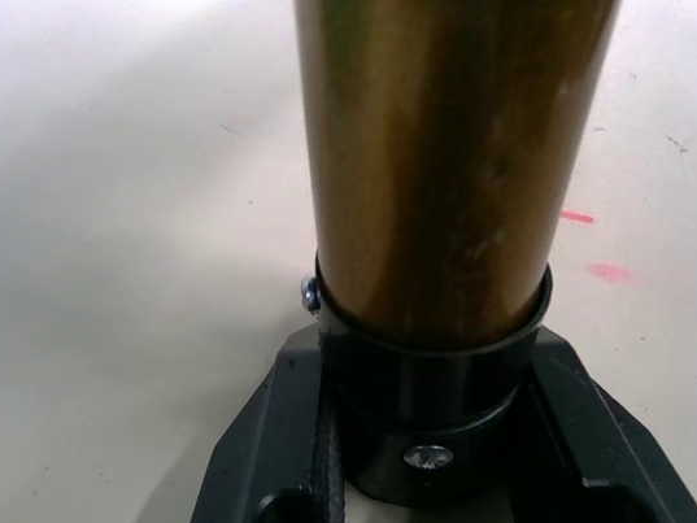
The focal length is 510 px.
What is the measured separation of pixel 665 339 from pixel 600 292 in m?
0.016

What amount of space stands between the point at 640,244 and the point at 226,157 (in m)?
0.113

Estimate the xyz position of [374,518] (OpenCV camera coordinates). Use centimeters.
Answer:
(0.4, 4.2, 8.2)

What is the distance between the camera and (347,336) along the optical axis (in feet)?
0.205

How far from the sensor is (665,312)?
110 mm

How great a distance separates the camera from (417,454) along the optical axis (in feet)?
0.227

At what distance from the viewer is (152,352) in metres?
0.104

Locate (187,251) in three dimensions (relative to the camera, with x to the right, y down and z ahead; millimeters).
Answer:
(-38, -2, 123)

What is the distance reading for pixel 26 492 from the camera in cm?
8.7

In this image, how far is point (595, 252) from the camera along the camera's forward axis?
0.123 metres

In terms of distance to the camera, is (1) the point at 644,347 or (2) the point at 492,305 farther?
(1) the point at 644,347

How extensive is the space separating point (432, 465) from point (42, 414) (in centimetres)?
7.4

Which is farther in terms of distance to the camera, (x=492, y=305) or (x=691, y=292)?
(x=691, y=292)

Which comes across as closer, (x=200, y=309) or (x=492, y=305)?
(x=492, y=305)

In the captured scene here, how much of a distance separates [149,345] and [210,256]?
1.03 inches

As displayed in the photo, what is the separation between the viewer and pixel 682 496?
0.057 metres

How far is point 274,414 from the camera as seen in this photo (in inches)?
2.50

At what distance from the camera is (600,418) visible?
0.062 meters

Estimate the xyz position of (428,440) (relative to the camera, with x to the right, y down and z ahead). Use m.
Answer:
(0.011, 0.024, 0.067)

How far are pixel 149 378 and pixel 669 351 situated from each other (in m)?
0.105
